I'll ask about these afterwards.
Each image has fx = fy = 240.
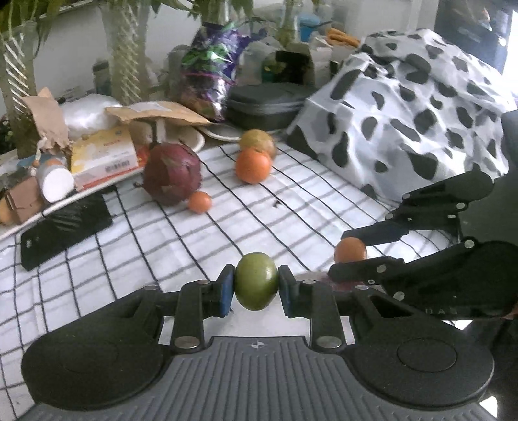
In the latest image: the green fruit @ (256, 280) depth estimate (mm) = 136
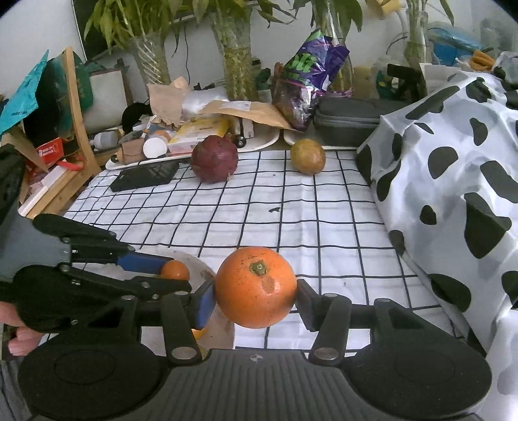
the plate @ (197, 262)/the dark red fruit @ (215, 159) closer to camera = plate
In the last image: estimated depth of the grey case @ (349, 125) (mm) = 350
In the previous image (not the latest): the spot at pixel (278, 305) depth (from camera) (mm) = 201
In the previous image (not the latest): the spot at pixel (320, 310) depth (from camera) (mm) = 79
